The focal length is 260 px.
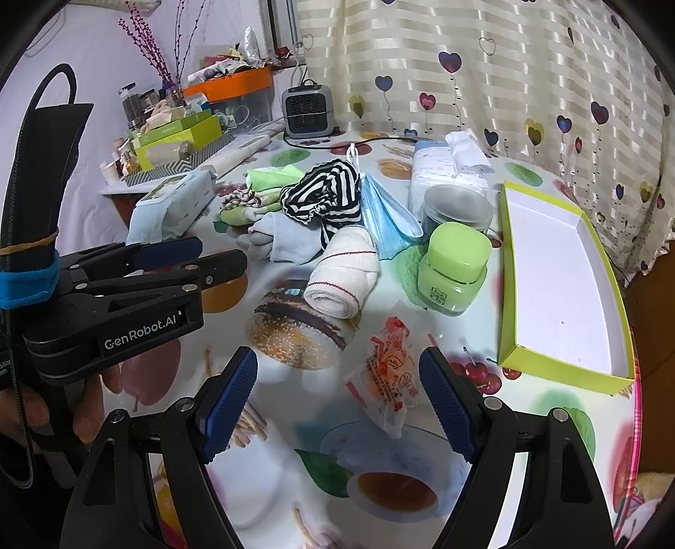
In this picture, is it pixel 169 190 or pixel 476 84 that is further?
pixel 476 84

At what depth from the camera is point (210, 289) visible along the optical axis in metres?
0.249

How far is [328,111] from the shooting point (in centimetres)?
50.4

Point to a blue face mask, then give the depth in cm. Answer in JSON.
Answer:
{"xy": [388, 213], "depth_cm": 24.1}

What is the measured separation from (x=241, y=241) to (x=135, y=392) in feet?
0.630

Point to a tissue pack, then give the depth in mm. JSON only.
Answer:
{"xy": [446, 167], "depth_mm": 244}

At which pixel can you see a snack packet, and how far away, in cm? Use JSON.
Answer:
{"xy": [388, 372], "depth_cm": 15.5}

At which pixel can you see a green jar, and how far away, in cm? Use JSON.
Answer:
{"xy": [456, 265], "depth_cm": 16.8}

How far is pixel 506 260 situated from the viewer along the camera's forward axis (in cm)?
22.8

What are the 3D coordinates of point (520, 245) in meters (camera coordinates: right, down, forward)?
(0.222, -0.046, 0.251)

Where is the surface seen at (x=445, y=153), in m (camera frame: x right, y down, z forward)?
(0.133, -0.158, 0.267)

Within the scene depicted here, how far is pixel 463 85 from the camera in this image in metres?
0.473

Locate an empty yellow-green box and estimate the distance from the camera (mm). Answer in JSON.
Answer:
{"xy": [556, 275], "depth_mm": 216}

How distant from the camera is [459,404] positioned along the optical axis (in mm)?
72

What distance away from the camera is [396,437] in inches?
5.49

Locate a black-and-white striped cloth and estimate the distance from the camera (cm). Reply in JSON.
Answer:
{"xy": [327, 192], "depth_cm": 22.8}

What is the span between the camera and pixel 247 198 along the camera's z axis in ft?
0.803

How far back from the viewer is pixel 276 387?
17.8 cm

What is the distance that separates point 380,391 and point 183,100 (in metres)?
1.033

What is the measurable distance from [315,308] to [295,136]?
1.688 feet

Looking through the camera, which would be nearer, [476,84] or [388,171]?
[388,171]

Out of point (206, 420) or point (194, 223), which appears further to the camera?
point (194, 223)

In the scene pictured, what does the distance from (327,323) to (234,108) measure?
0.795 meters
